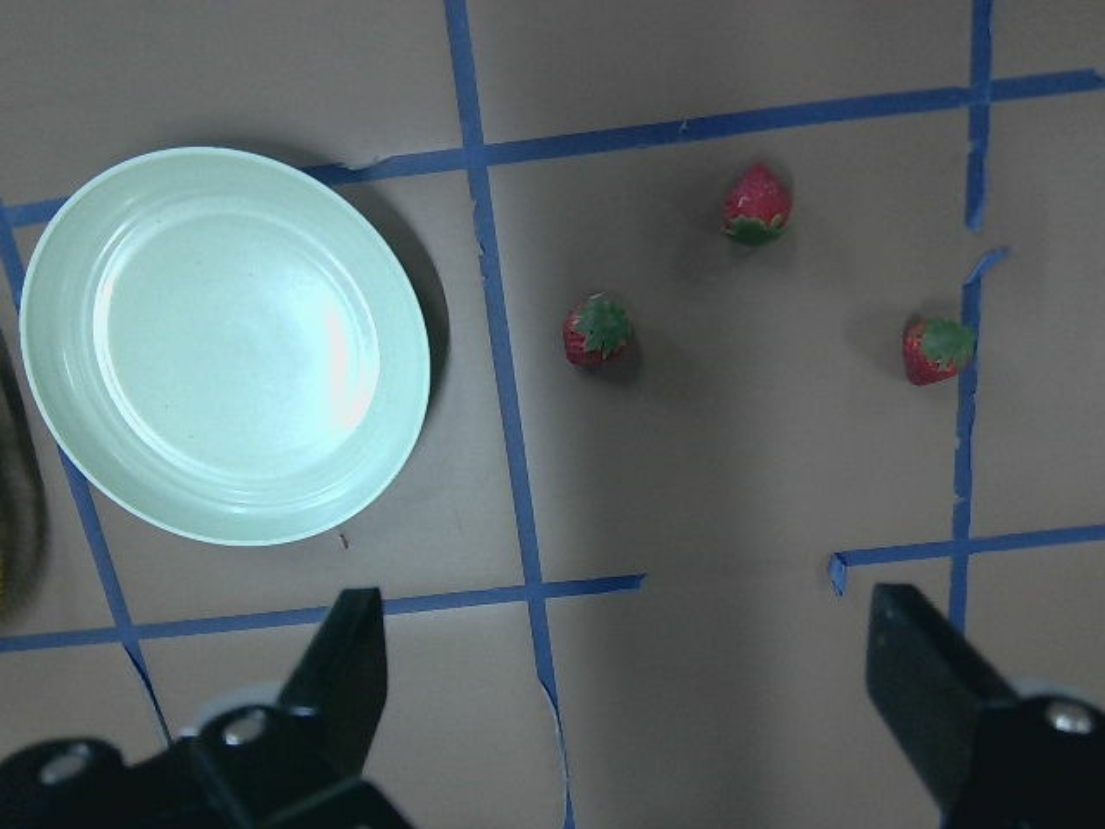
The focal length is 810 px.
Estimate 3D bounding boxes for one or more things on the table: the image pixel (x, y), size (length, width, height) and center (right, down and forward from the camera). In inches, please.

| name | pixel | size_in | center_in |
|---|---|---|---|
| red strawberry | [758, 208] | [1.2, 1.1, 1.2] | [3.7, -3.8, 14.7] |
| red strawberry | [598, 329] | [1.3, 1.1, 1.3] | [0.8, -1.6, 15.4] |
| red strawberry | [934, 351] | [1.2, 1.1, 1.2] | [7.4, -1.3, 15.5] |
| light green plate | [218, 341] | [7.5, 7.4, 0.8] | [-6.2, -1.2, 15.9] |

